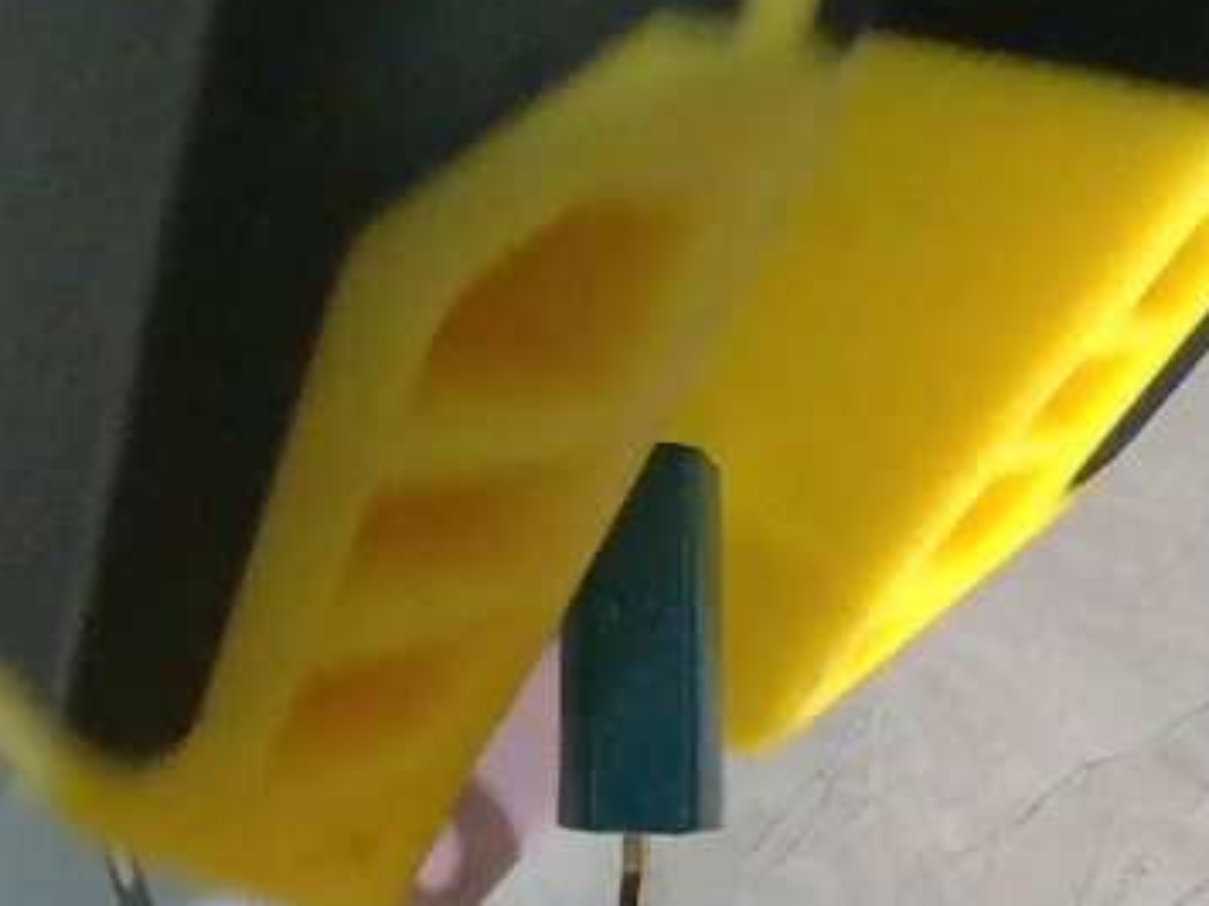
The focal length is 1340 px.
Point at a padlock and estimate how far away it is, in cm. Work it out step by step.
Pixel: (641, 669)
Edge pixels: (560, 759), (720, 759)
Size in the image = 720 - 560 = 160 px
Physical size ~ 1.1 cm
Depth = focal length * physical size / size in the image = 1340 * 1.1 / 160 = 9.2 cm
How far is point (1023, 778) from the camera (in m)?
0.213
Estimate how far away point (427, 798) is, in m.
0.070
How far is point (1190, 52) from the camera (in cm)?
7.6
